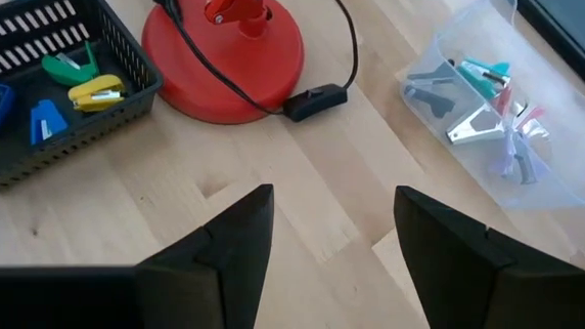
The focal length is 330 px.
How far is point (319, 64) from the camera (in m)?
0.35
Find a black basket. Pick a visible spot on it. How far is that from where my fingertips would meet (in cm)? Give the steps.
Where the fingertips would meet: at (338, 200), depth ≈ 10.9 cm
Black basket: at (40, 26), depth ≈ 25.7 cm
Forward = object depth − fingertip depth = 25.7 − 10.9 = 14.8 cm
Right of the fingertips ≈ -21.9 cm
Down from the fingertips ≈ -11.1 cm
Straight-line distance = √(forward² + right² + down²) = √(14.8² + (-21.9)² + (-11.1)²) = 28.7 cm
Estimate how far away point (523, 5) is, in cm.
44.6
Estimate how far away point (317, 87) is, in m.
0.32
